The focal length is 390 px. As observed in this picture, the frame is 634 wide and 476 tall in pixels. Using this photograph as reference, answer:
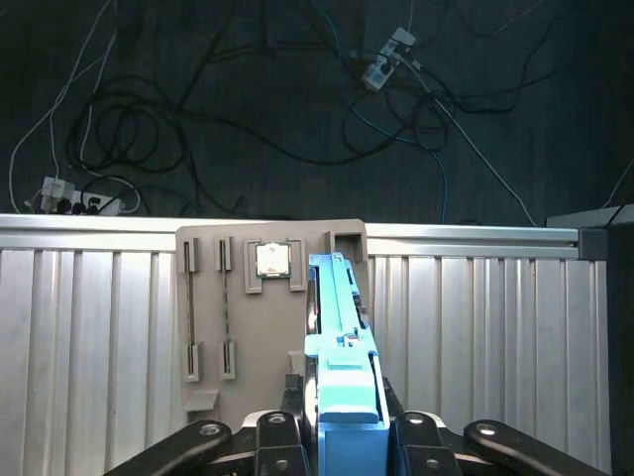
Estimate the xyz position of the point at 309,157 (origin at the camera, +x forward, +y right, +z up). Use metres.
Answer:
(1.260, -0.024, 0.274)

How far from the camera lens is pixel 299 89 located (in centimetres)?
126.7

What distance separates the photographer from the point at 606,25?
137.1cm

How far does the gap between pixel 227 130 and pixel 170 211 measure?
1.022 feet

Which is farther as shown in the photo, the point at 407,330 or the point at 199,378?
the point at 407,330

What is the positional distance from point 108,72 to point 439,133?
3.552ft

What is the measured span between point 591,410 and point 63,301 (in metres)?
0.612

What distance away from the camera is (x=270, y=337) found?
0.421 m

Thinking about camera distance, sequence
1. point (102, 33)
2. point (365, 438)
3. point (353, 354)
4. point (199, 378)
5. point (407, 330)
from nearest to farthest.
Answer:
point (365, 438) → point (353, 354) → point (199, 378) → point (407, 330) → point (102, 33)

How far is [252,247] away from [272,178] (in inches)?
33.50

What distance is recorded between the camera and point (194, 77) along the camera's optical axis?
1.243 metres

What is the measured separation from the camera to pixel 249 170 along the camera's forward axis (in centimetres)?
124.1

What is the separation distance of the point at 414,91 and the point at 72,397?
1.256 meters

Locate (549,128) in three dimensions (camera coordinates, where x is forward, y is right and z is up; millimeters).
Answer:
(1342, 803, 394)

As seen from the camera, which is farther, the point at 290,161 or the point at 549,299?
the point at 290,161

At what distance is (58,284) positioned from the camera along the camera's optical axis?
41.0cm

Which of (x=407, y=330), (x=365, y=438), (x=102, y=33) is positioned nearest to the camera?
(x=365, y=438)

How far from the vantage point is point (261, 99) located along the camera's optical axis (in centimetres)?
125.6

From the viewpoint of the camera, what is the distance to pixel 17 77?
1.202 metres

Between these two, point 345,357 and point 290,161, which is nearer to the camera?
point 345,357

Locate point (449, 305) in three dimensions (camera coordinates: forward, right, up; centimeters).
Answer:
(45.2, 15.3, -7.3)

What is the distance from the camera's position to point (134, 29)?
123.9 centimetres

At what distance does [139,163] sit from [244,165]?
1.065 ft
